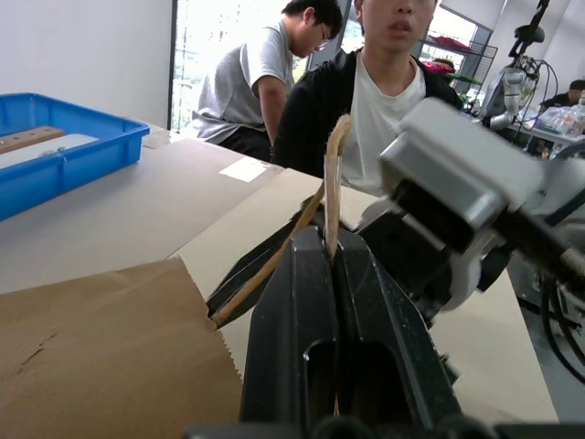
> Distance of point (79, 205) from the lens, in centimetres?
46.5
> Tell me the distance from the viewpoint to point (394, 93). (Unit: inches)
36.0
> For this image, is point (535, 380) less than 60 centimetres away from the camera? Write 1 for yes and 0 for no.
1
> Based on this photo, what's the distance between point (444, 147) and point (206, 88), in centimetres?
139.5
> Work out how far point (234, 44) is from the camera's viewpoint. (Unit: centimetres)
128.9
